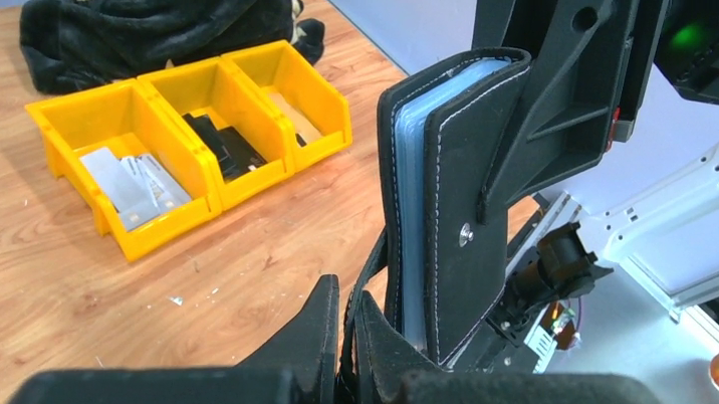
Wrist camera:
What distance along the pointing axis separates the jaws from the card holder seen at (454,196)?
Looks like 1.8 centimeters.
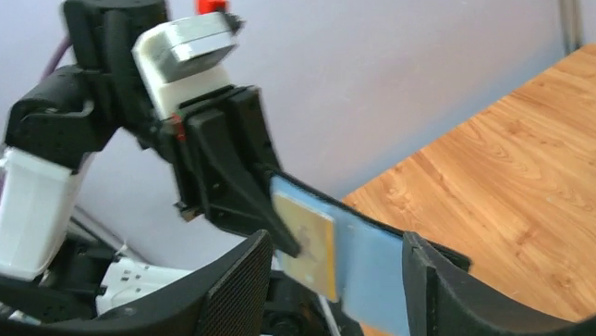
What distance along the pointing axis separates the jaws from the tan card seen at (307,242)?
Looks like 7.7 centimeters.
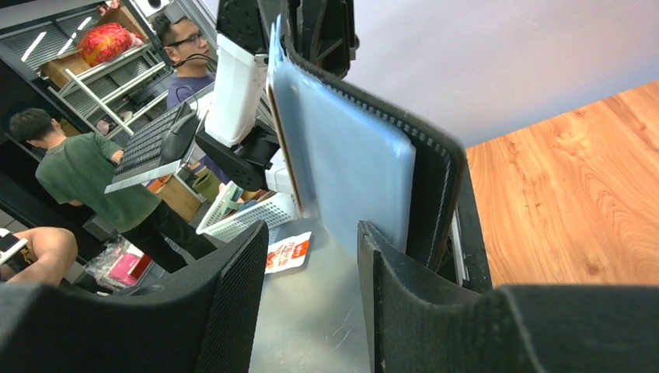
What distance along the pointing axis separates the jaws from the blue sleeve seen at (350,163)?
Looks like 0.8 centimeters.
